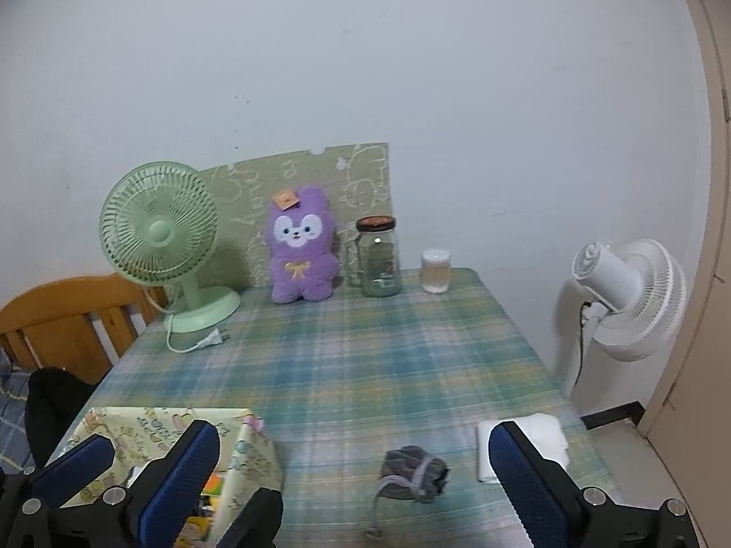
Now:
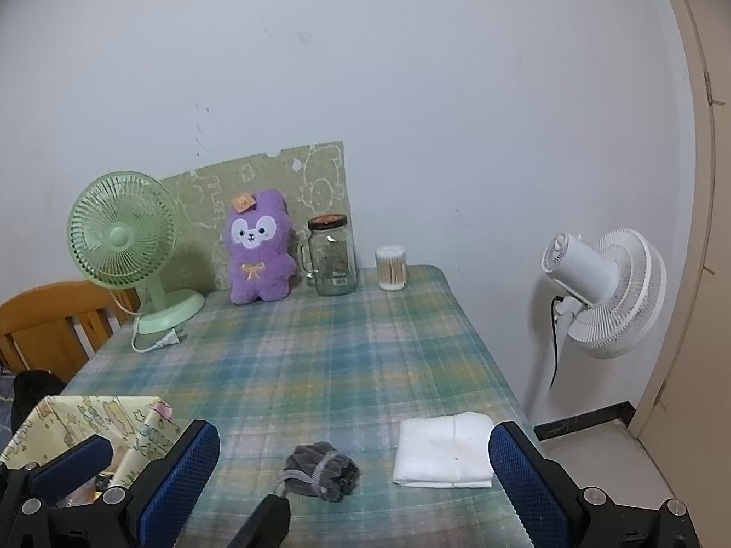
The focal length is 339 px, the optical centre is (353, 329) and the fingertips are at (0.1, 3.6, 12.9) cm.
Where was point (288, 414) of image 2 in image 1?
[362, 418]
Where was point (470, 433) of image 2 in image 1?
[544, 433]
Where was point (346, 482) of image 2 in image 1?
[443, 484]
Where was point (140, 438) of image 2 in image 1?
[239, 457]
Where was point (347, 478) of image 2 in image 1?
[444, 479]
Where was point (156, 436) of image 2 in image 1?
[252, 452]
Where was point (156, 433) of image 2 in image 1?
[251, 449]
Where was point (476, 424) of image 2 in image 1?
[547, 424]
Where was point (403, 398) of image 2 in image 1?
[471, 400]
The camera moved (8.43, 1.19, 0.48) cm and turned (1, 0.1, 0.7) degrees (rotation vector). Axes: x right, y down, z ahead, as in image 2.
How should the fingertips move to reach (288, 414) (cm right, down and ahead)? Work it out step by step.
In image 1: (362, 418)
Lens distortion: small
Corrected for the turn = (362, 418) rotated by (-1, -0.1, -0.7) degrees = (363, 424)
Shift in x = 363 - 288 = 75 px
Pixels from centre = 363 - 353 = 10 px
Depth = (focal length * move right - pixels from centre * move ahead) / shift = (339 * 8.43 - 10 * 0.48) / 75 = (2857.77 - 4.8) / 75 = 2852.97 / 75 = 38.0 cm
Right of the camera ~ -7.5 cm
Down from the camera ~ 9.9 cm
From the fingertips = (right, down, depth) - fingertips = (-7.5, 9.9, 38.0) - (0.1, 3.6, 12.9) = (-7.6, 6.3, 25.1) cm
Between the fingers? no
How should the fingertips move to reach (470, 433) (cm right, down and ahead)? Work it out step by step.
In image 1: (544, 433)
Lens distortion: too large to triangulate
Estimated depth ~ 27.9 cm
Right of the camera ~ 10.5 cm
Down from the camera ~ 9.3 cm
From the fingertips = (right, down, depth) - fingertips = (10.5, 9.3, 27.9) - (0.1, 3.6, 12.9) = (10.4, 5.7, 15.0) cm
Between the fingers? no
